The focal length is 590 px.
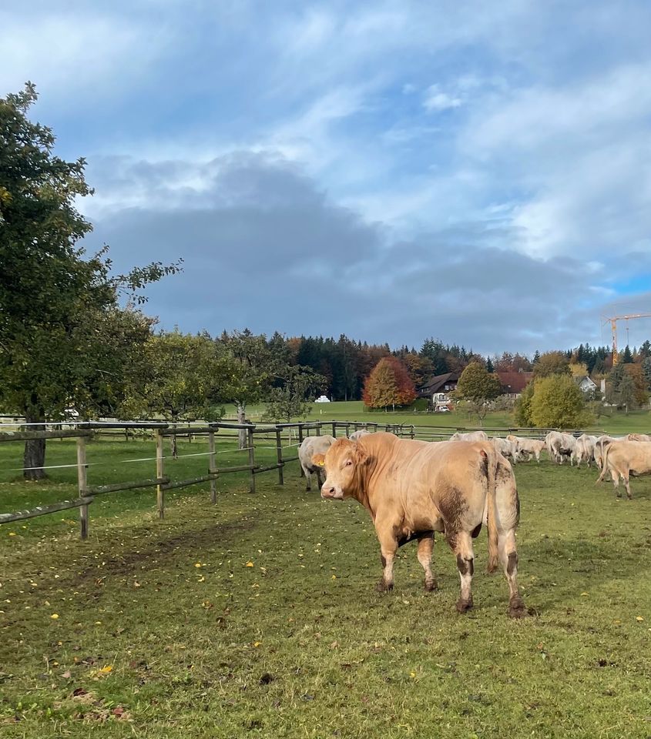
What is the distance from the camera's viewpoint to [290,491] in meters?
16.8

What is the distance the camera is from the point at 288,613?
19.5 ft

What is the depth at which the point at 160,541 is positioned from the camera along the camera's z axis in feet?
31.1

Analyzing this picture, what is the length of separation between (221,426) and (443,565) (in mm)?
6997

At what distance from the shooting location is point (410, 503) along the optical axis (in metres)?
6.60

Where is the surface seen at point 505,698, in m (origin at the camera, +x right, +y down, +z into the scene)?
(1.23, 2.24, 4.01)

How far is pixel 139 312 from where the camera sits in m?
30.4

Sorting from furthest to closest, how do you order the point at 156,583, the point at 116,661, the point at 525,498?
the point at 525,498 > the point at 156,583 > the point at 116,661

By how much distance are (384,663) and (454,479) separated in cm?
200

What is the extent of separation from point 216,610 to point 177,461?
1966cm

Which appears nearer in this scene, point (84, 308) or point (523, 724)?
point (523, 724)

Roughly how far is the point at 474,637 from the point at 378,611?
1118mm

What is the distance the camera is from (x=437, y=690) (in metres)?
4.12

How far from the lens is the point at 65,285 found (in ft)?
48.3

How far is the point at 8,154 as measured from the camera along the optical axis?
46.1ft

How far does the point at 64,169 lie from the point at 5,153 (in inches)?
74.5

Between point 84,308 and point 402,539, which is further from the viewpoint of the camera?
point 84,308

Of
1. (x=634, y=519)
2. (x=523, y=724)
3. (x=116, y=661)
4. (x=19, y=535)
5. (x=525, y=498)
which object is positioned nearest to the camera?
(x=523, y=724)

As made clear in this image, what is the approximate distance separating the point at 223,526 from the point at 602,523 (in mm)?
7247

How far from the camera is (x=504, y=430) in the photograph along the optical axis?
41.0 meters

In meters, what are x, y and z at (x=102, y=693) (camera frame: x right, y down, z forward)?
(-1.57, 2.28, 4.14)

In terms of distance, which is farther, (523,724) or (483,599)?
(483,599)

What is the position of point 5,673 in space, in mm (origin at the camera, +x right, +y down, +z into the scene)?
(-2451, 2330, 4520)
